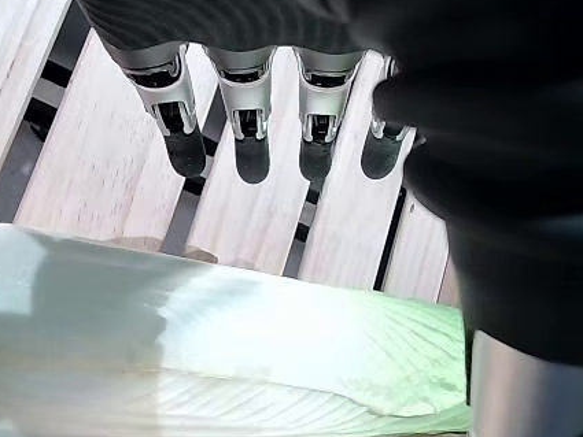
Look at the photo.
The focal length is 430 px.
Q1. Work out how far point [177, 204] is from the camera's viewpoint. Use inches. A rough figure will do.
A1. approximately 8 inches

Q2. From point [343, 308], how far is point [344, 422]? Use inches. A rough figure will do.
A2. approximately 2 inches

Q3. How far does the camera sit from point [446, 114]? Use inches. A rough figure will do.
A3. approximately 2 inches

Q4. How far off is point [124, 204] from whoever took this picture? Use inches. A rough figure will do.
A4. approximately 8 inches

